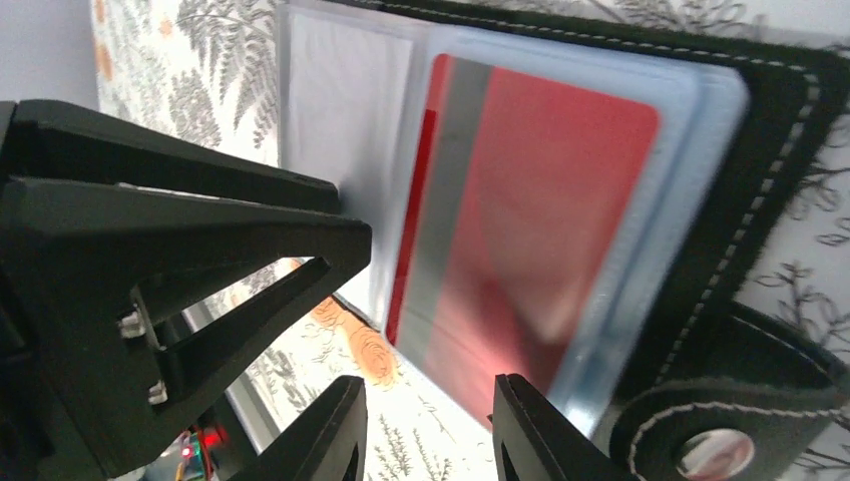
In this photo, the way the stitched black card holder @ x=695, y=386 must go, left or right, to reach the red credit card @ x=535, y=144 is left.
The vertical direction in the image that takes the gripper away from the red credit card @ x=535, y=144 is down.
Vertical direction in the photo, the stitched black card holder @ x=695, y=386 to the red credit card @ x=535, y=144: up.
